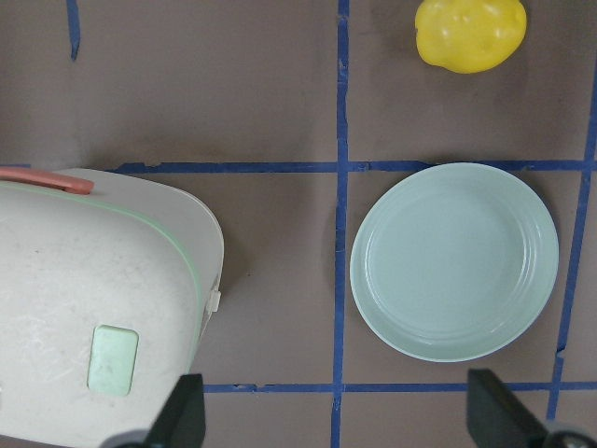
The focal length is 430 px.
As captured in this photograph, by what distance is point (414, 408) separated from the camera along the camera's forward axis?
47.7 cm

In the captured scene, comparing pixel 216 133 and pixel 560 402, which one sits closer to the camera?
pixel 216 133

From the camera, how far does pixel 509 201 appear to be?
41.6cm

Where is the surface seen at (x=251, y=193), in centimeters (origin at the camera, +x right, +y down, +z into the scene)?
(-5.2, -2.7, 42.5)

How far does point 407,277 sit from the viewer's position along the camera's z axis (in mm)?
437

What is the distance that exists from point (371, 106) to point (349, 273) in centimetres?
16.6

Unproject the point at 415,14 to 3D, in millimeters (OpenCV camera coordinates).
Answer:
(101, -187, 389)

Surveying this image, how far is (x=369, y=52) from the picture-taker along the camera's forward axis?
1.302 ft

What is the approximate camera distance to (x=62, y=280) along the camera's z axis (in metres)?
0.248

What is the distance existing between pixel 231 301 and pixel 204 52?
0.806 ft

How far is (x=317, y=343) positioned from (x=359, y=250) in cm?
11.6

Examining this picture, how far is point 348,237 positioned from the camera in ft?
1.429

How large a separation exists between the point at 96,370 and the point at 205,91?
25.8cm

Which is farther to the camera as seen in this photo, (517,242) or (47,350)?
(517,242)

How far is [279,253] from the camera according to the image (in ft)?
1.439

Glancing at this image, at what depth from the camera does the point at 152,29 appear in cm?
39.2
